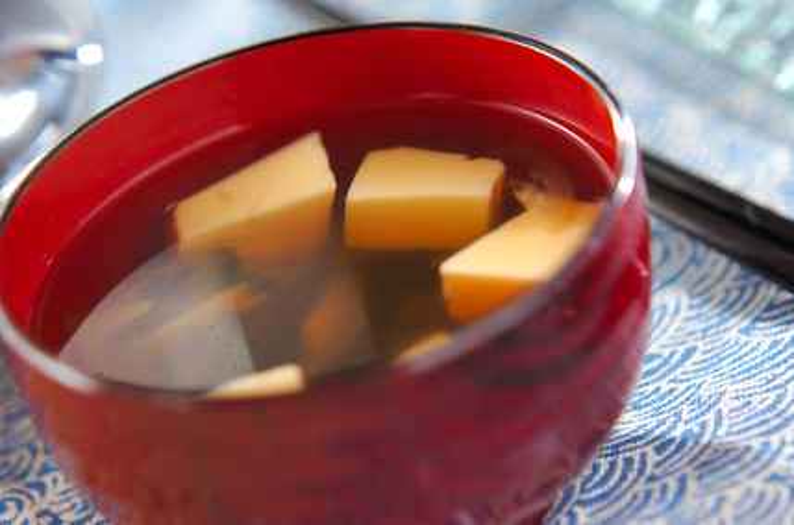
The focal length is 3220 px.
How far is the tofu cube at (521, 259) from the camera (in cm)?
56.7
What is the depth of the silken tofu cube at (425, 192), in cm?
59.1
